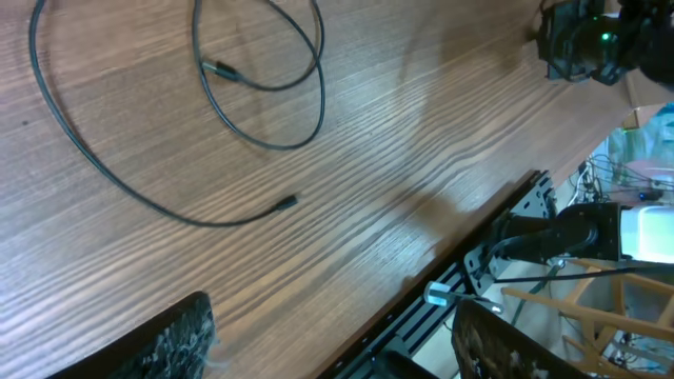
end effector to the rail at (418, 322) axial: 232 mm.
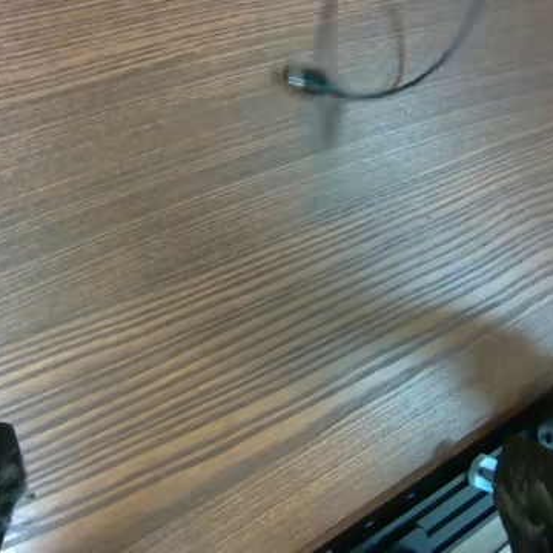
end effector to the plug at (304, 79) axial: 279 mm.
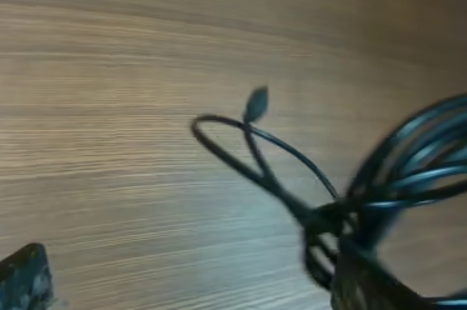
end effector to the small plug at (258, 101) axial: 358 mm.
